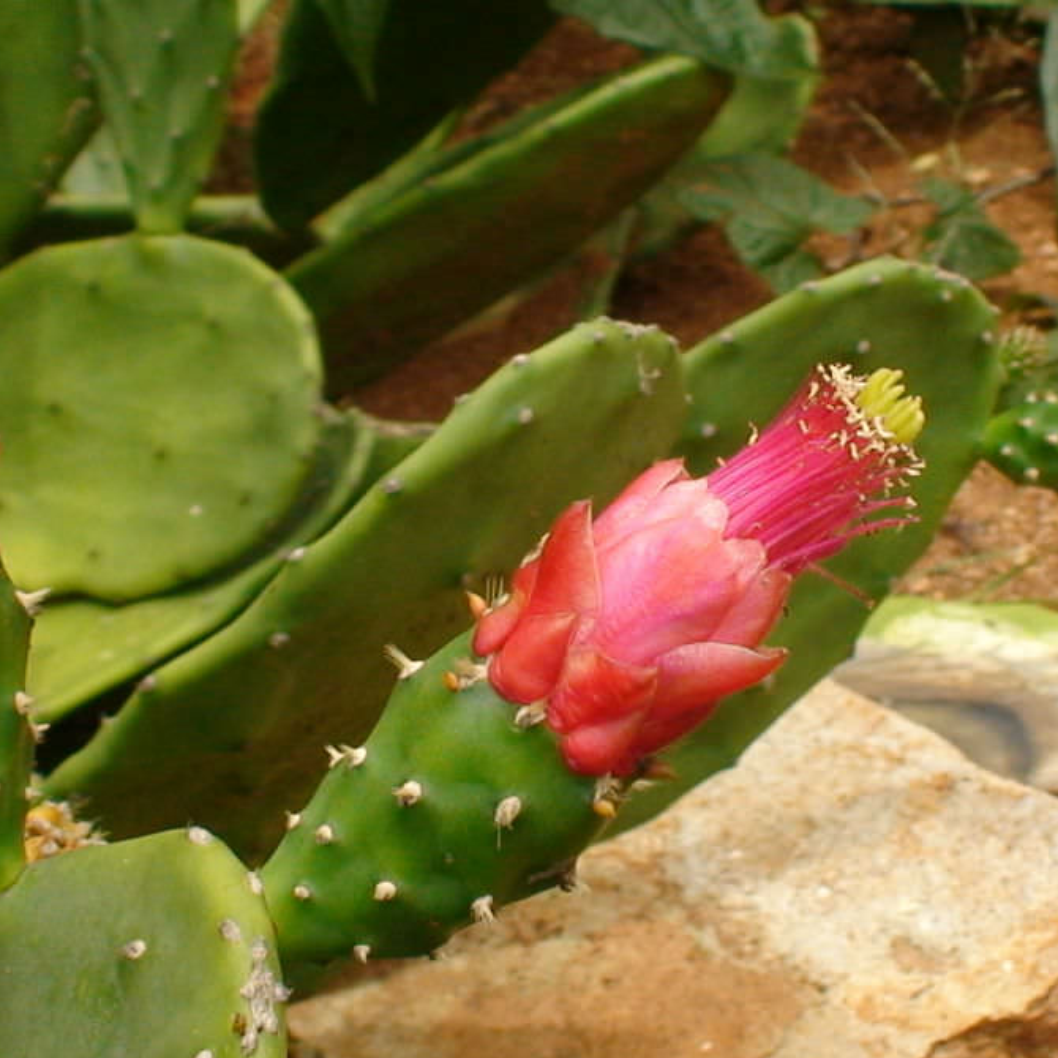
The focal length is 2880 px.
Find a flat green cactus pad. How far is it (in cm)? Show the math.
Location: (378, 589)
Endpoints: (106, 826), (664, 337)
Size in the image = sqrt((664 - 106)^2 + (826 - 337)^2) = 742 px
Physical size ≈ 9.3 cm
Distance from the camera = focal length * physical size / size in the image = 2880 * 9.3 / 742 = 36.1 cm
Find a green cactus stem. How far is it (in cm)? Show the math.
Location: (428, 820)
Endpoints: (277, 937), (548, 730)
Size in the image = sqrt((548 - 277)^2 + (937 - 730)^2) = 341 px
Physical size ≈ 3.5 cm
Distance from the camera = focal length * physical size / size in the image = 2880 * 3.5 / 341 = 29.6 cm
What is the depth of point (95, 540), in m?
0.471
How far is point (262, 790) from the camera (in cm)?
39.7
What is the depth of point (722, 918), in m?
0.451
